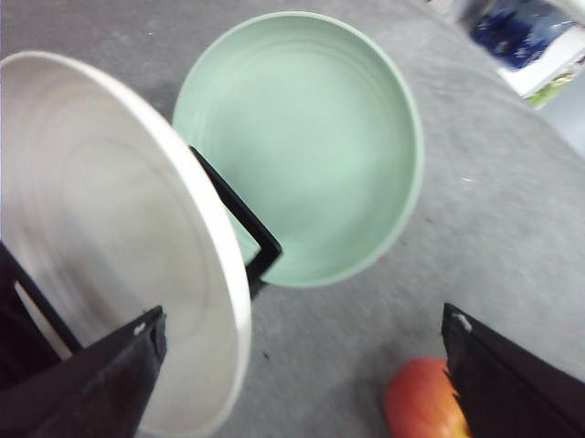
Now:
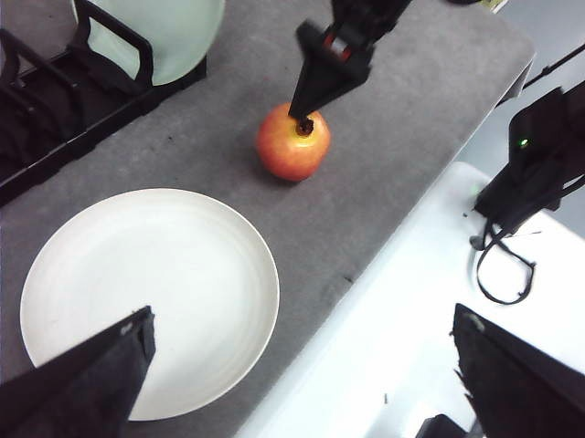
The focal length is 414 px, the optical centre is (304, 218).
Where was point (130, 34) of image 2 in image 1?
[257, 228]
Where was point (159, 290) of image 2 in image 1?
out of view
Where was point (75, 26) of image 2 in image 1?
hidden
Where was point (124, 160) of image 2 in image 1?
hidden
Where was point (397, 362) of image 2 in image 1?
out of view
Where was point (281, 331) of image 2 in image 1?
out of view
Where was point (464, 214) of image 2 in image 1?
out of view
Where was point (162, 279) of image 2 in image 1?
out of view
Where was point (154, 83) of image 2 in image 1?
[264, 278]
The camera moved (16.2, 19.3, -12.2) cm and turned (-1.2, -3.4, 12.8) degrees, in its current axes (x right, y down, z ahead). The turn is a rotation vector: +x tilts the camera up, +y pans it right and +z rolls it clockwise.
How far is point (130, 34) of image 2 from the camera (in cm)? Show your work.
Same point in image 1: (257, 228)
Lens distortion: small
With the camera's turn undone = (257, 228) rotated by (1.2, 3.4, -12.8) degrees = (284, 227)
Disparity in y = 227 - 34 = 193 px
Pixels from centre = 227 - 218 = 9 px
Depth = (focal length × move down - pixels from centre × move ahead) / disparity = (414 × 19.3 - 9 × (-12.2)) / 193 = (7990.2 - (-109.8)) / 193 = 8100 / 193 = 42.0 cm
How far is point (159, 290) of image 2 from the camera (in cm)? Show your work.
Same point in image 1: out of view, so can't triangulate
Depth ≈ 37.0 cm
